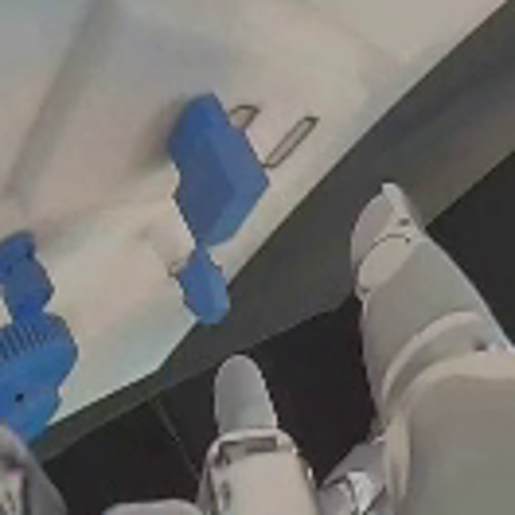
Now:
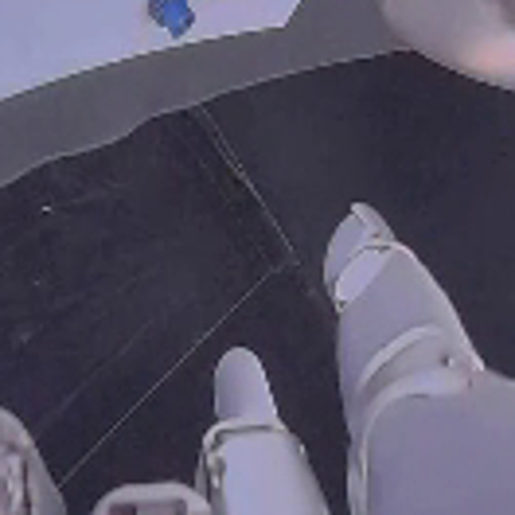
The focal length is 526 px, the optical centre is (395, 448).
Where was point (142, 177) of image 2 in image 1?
hidden
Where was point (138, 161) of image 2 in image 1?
hidden
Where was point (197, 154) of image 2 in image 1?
hidden
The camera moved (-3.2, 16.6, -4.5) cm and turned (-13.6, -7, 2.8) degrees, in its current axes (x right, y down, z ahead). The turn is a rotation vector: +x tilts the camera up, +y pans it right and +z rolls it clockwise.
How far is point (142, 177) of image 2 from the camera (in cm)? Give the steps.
Match in image 1: hidden, so can't triangulate
Depth by eye ≈ 78.2 cm
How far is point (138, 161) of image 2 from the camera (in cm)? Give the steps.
Match in image 1: hidden, so can't triangulate
Depth by eye ≈ 77.4 cm
